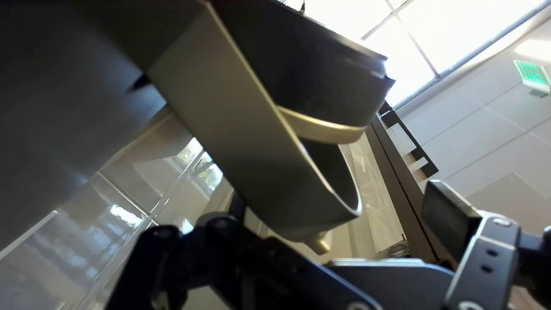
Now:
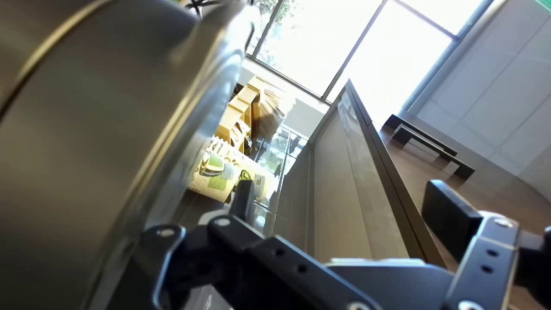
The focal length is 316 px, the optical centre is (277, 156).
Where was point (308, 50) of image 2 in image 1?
hidden
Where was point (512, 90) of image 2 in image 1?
[470, 135]
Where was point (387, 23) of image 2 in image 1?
[384, 40]
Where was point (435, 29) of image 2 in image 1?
[425, 63]
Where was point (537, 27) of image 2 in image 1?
[507, 89]
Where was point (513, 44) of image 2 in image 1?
[483, 97]
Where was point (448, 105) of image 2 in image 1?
[412, 132]
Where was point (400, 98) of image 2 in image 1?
hidden
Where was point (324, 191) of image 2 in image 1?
hidden
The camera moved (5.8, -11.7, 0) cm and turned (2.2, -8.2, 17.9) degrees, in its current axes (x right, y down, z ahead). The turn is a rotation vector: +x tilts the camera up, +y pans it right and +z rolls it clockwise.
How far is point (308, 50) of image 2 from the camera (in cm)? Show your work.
Same point in image 1: hidden, so can't triangulate
Depth by eye: about 372.2 cm
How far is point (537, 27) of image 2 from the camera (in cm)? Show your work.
Same point in image 1: (507, 89)
Lens distortion: small
Corrected for the turn = (507, 89) rotated by (-2.2, 8.2, -17.9) degrees = (545, 12)
Disparity in y = 12 - 27 = -15 px
Pixels from centre = 12 - 156 = -144 px
Depth = (focal length * move down - pixels from centre * move ahead) / disparity = (316 * (-11.7) - (-144) * 0) / (-15) = (-3697.2 - 0) / (-15) = -3697.2 / (-15) = 246.5 cm
